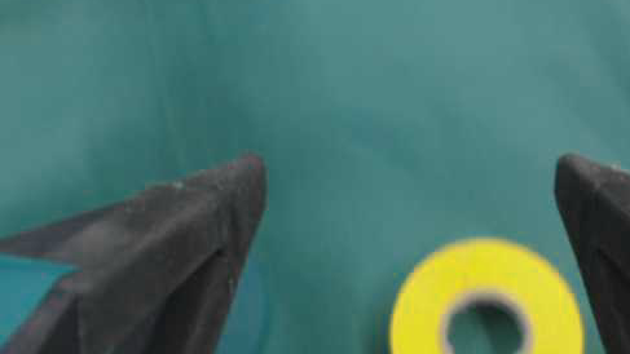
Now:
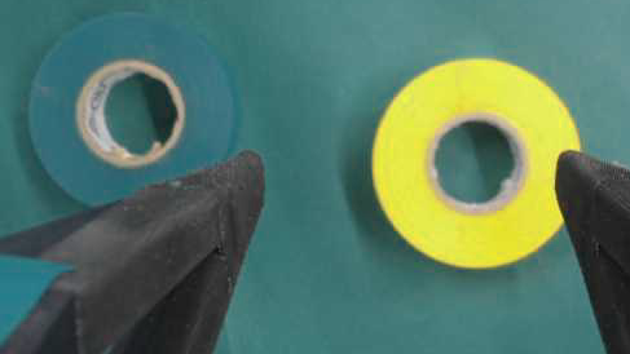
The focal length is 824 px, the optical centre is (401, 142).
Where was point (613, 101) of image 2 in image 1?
hidden
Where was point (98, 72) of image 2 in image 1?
hidden
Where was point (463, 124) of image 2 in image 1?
[473, 303]
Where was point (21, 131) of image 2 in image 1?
hidden
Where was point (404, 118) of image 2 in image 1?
[416, 298]
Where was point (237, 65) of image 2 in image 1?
[268, 268]
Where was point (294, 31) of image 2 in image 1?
[317, 236]
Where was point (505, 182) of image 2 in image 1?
out of view
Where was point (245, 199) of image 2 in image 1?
on the gripper
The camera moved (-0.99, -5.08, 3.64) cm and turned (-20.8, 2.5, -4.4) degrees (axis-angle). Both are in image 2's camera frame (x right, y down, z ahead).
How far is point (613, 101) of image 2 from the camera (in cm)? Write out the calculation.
Match in image 1: hidden, so can't triangulate
Depth ≈ 31.8 cm
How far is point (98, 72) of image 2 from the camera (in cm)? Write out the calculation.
Match in image 1: hidden, so can't triangulate
Depth ≈ 29.6 cm
